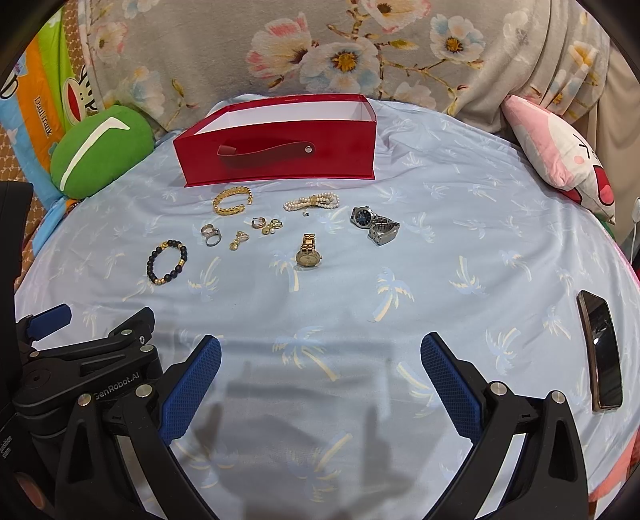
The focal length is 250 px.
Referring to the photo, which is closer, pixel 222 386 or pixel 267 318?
pixel 222 386

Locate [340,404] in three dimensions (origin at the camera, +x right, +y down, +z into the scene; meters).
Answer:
(0.013, 0.094, 0.154)

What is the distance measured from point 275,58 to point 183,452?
76.4cm

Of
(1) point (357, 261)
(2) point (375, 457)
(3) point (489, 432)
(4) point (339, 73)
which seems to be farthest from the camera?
(4) point (339, 73)

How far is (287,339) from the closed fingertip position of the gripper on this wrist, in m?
0.069

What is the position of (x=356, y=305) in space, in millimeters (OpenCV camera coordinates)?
(30, 31, 209)

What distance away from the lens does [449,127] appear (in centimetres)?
51.2

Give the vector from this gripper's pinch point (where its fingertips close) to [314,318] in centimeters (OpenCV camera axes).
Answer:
(-0.7, 0.5, 7.3)

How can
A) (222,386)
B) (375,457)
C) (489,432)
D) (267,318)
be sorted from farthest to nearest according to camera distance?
(267,318) → (222,386) → (375,457) → (489,432)

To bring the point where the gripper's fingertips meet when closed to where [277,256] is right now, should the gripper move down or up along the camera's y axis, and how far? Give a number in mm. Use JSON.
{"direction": "up", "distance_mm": 49}

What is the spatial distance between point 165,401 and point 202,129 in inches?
19.72

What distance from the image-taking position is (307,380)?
0.547 feet

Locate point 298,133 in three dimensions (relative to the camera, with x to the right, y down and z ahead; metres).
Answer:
(-0.032, -0.189, 0.310)

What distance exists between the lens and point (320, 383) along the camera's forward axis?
16.5 centimetres

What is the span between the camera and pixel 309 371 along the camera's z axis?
0.562ft

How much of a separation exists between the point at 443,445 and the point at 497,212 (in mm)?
333

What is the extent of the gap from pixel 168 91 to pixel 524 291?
2.972 feet

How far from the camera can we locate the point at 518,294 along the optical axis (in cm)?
20.3

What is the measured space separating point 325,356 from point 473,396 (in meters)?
0.127

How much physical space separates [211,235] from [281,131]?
0.174 m

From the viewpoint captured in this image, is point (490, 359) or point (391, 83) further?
point (391, 83)

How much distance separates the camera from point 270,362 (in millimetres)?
176

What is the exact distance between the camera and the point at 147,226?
30.7 cm

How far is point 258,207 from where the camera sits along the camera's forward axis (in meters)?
0.315

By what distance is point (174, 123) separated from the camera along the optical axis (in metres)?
0.580

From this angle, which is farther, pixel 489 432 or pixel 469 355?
pixel 469 355

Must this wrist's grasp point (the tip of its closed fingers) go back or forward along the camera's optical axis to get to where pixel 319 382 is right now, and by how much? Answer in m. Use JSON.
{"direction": "forward", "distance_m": 0.036}
